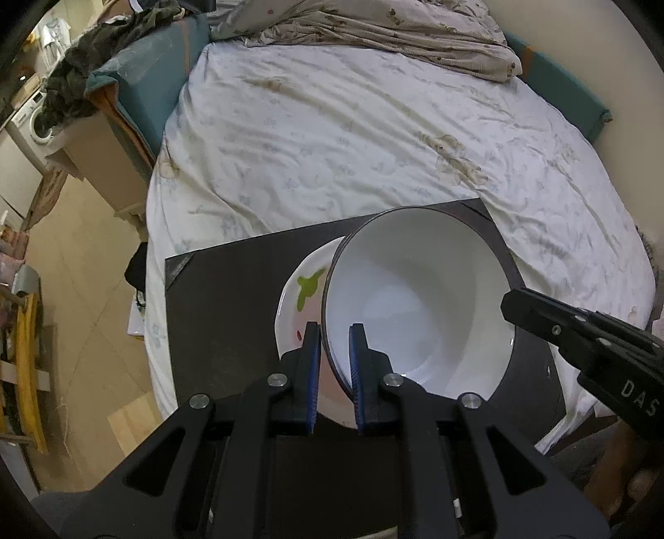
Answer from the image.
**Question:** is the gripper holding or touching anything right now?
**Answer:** looks like the rim of the dark-edged white bowl

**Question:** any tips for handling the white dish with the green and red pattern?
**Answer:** grip it gently by the rim, keep it level

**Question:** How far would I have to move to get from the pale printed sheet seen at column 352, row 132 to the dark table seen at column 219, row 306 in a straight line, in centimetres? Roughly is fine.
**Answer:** 36cm

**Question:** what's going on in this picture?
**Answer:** a black gripper with blue-tipped fingers is at a white bowl that's tilted over a patterned dish on a dark board, with a bed covered in a pale printed sheet behind it and a cluttered room off to the left.

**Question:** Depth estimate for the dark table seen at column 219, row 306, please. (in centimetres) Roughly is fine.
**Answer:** 27cm

